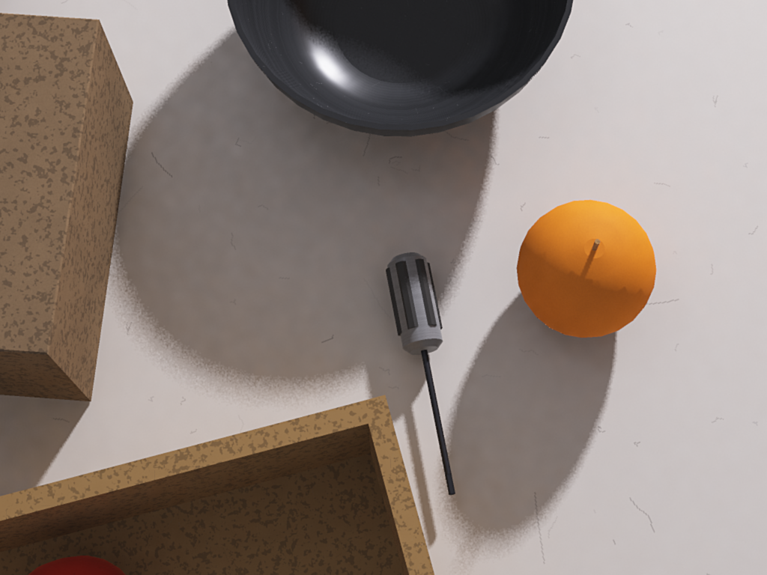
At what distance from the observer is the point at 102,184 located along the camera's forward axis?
2.326ft

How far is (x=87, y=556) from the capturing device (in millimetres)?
657

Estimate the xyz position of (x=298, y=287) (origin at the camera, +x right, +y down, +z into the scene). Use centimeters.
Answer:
(-4.4, 0.0, 73.7)

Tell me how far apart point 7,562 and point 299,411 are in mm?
159

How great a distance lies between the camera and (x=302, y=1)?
77.4 centimetres

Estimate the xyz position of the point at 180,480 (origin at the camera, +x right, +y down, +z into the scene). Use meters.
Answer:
(-0.092, 0.087, 0.648)

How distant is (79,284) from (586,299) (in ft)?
0.786

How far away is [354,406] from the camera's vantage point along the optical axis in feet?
2.104

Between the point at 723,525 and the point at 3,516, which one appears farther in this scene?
the point at 723,525

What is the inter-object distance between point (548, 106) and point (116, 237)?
239 millimetres

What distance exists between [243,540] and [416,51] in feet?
0.904

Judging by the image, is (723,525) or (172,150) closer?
(723,525)

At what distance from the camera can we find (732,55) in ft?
2.540

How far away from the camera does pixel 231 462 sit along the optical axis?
64.0cm

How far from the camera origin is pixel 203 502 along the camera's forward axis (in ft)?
2.300

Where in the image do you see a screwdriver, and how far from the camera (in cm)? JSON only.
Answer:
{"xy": [419, 326], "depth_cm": 70.8}

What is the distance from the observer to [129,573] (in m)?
0.691
